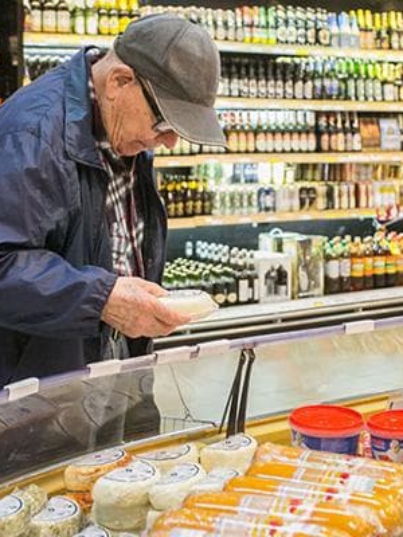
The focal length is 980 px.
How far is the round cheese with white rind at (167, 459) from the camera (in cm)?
169.0
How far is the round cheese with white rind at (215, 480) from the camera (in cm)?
152.5
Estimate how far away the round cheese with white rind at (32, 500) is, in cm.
153.9
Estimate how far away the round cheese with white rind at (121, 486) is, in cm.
151.0
